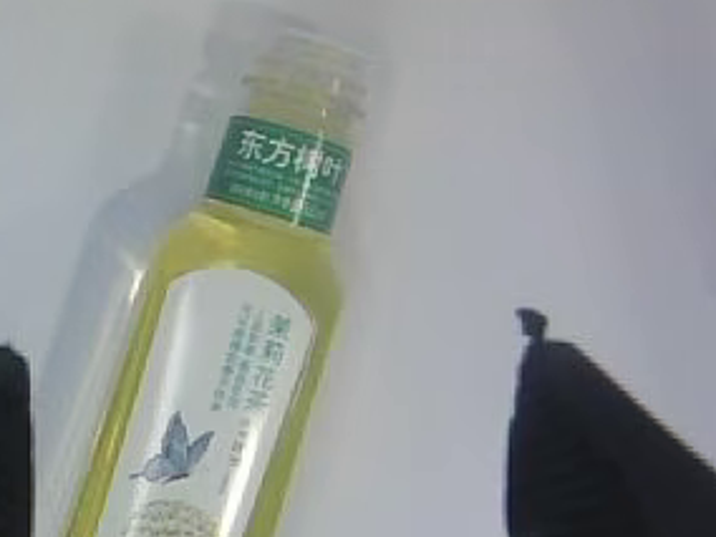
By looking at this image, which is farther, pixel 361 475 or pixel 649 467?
pixel 361 475

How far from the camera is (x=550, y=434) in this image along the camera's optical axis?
0.110 metres

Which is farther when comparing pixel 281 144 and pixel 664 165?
pixel 664 165

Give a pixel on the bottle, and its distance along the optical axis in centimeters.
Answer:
(197, 502), 35.6 centimeters

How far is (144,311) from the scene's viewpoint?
36.1 centimetres

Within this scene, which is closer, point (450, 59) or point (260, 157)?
point (260, 157)

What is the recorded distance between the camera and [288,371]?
361 mm

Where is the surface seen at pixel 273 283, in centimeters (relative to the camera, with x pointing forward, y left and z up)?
(35.8, 2.4, -0.4)

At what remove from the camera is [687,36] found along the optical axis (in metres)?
0.435

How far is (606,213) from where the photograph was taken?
43.2cm

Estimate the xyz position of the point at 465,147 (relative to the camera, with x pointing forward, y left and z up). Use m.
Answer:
(0.425, -0.037, 0.041)

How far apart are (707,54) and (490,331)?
12.2 cm

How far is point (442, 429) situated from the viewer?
0.426m

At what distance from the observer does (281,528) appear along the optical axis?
1.375 feet

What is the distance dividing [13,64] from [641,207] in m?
0.218

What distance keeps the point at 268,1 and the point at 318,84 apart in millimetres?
58

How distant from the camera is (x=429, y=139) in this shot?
1.389 ft
